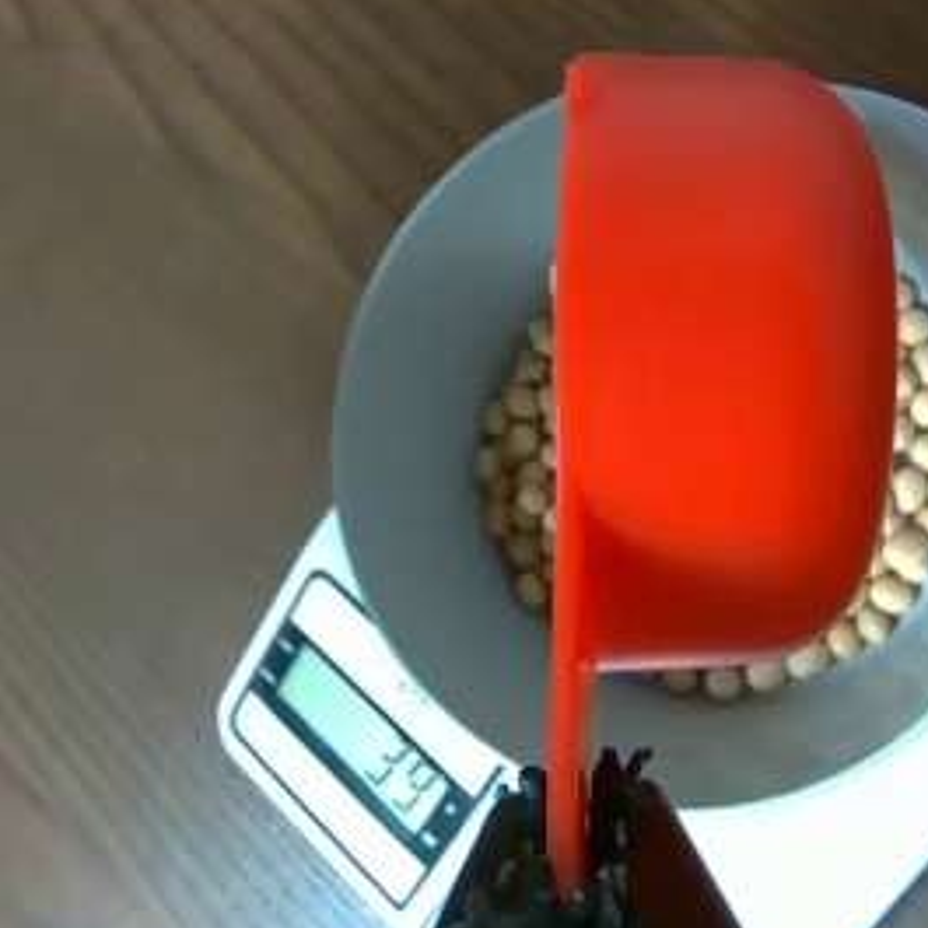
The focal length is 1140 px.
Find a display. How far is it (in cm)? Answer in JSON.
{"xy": [383, 758], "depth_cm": 27.6}
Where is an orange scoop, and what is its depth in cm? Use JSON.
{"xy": [723, 218], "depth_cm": 9.3}
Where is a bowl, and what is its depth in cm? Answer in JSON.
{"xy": [460, 285], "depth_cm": 21.4}
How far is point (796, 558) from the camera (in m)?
0.093
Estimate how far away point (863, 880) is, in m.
0.225
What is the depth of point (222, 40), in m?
0.325
